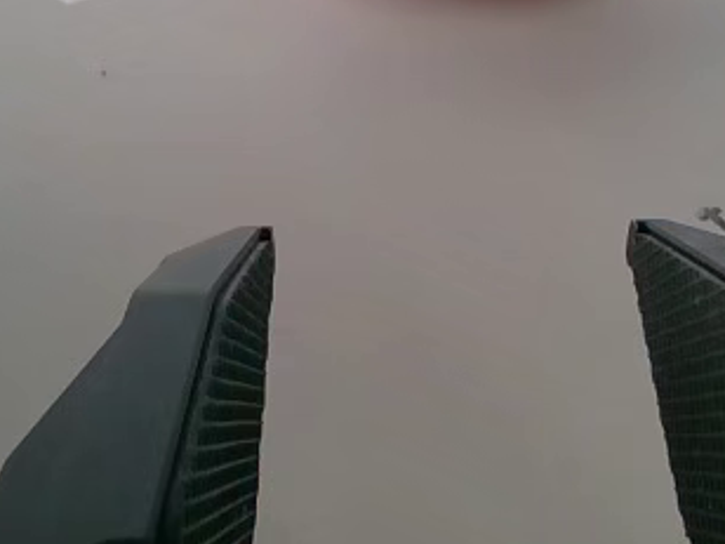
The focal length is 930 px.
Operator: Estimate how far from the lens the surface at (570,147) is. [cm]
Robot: approx. 25.9cm
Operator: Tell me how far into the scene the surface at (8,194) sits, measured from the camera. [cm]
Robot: approx. 23.3cm
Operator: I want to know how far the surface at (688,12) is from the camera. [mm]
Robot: approx. 324mm
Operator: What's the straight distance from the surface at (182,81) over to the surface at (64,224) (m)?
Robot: approx. 0.070m
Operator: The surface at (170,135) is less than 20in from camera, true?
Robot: yes
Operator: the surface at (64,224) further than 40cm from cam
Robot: no
